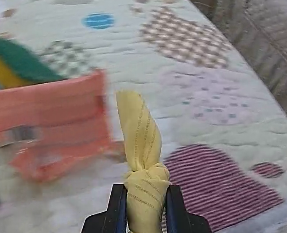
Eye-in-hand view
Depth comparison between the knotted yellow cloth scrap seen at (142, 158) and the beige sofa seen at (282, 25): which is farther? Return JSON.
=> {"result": "beige sofa"}
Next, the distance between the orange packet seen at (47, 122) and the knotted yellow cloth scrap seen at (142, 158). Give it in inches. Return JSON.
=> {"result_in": 4.0}
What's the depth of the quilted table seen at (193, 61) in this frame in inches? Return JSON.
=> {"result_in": 13.0}
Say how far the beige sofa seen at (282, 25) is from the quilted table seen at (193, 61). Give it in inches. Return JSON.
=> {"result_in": 28.7}
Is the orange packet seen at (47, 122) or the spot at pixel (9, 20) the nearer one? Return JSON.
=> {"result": "orange packet seen at (47, 122)"}
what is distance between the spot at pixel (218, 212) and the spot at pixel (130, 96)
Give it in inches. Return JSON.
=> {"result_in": 5.4}
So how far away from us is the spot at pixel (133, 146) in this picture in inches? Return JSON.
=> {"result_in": 5.0}
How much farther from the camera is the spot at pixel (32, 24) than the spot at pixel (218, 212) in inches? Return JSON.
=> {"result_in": 4.9}
